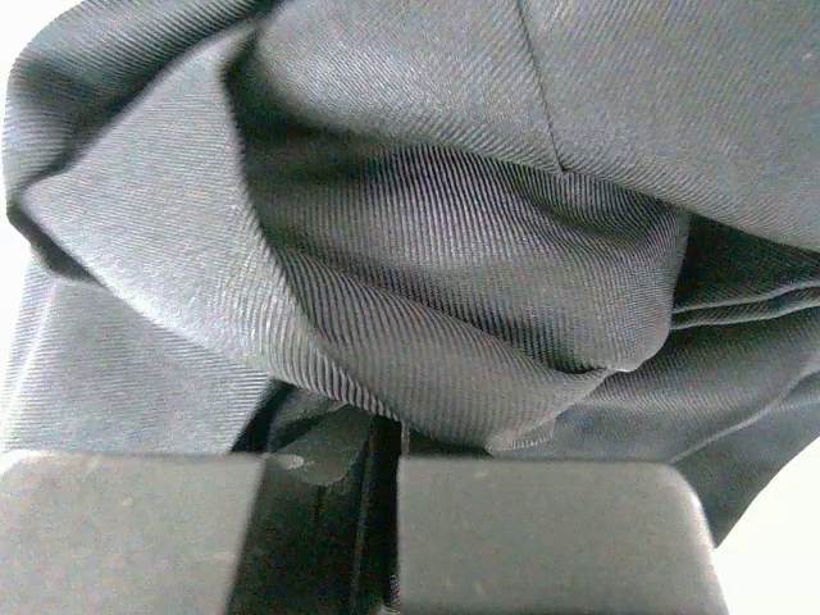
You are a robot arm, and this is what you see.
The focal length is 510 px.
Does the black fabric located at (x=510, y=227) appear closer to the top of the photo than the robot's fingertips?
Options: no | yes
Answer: yes
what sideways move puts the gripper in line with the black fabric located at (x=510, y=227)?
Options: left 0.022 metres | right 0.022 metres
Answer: right 0.022 metres
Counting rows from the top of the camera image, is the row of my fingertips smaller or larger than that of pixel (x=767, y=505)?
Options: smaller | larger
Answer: smaller
